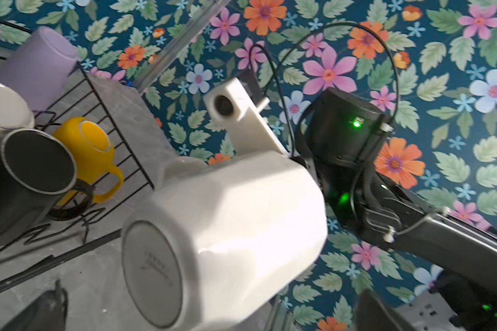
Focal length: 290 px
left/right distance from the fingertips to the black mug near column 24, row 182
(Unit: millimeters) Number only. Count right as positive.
-172

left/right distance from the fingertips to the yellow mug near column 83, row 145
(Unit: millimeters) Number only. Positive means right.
-156

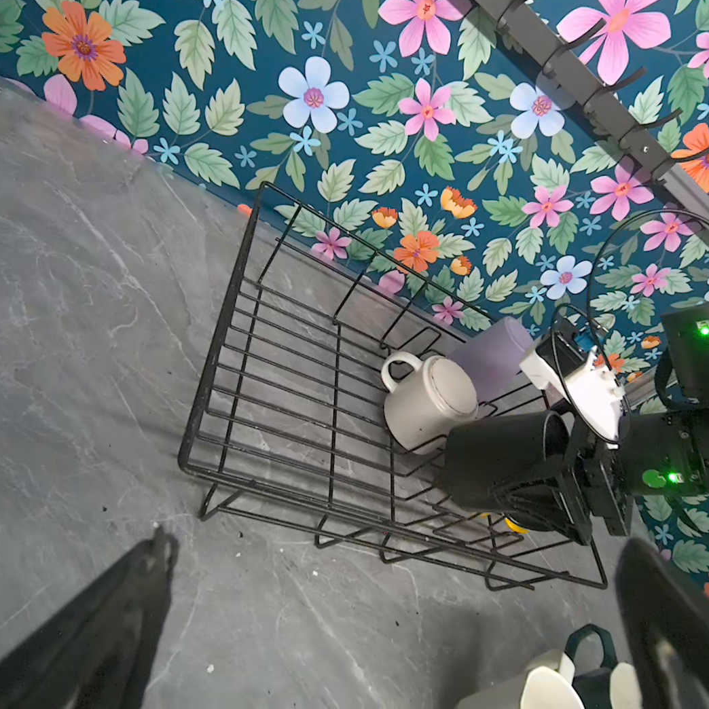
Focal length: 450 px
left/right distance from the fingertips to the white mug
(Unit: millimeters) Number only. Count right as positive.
42

